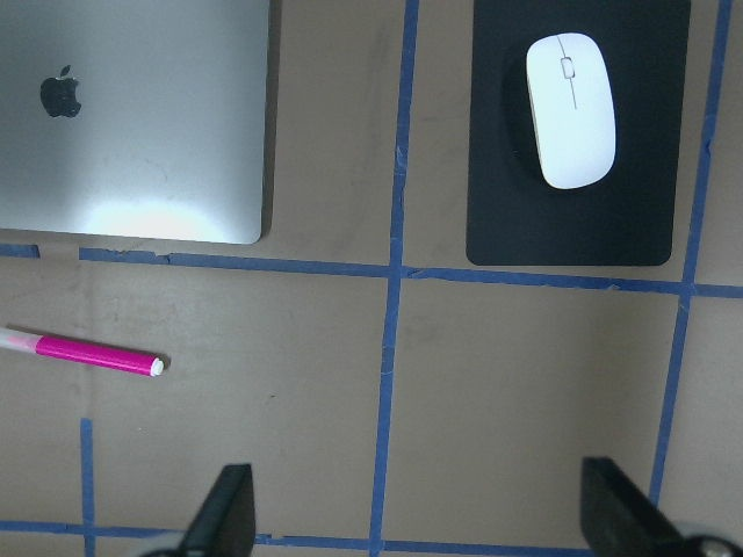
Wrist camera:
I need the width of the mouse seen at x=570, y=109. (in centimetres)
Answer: 5.9 cm
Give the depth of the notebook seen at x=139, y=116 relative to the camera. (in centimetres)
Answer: 40.5 cm
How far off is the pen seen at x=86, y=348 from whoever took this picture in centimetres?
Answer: 42.9 cm
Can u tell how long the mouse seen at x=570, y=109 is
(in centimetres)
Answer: 11.3 cm
